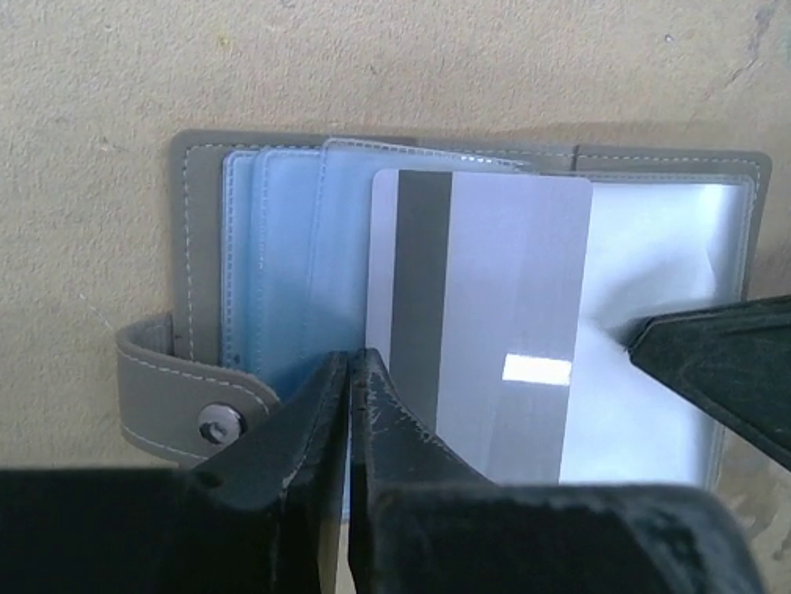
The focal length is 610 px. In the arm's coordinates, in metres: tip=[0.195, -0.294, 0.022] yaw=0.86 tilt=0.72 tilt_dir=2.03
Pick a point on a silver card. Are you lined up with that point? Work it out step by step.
Silver card: at (496, 304)
Going straight down, the gripper lands at: (338, 349)
Error right in the image ≈ 0.038 m
Error up in the image ≈ 0.013 m
Image right, in the arm's axes = (cos(yaw), sin(yaw)) = (cos(0.86), sin(0.86)) = (0.652, 0.758)
Image up, in the arm's axes = (-sin(yaw), cos(yaw)) = (-0.758, 0.652)
Move = error right × image right + error up × image up = 0.038 × (0.652, 0.758) + 0.013 × (-0.758, 0.652) = (0.015, 0.037) m
Target = tip + move = (0.195, -0.294) + (0.015, 0.037) = (0.210, -0.257) m
Distance to move = √(0.015² + 0.037²) = 0.040 m
Lined up (within 0.02 m)? 0.040 ≥ 0.02, so no
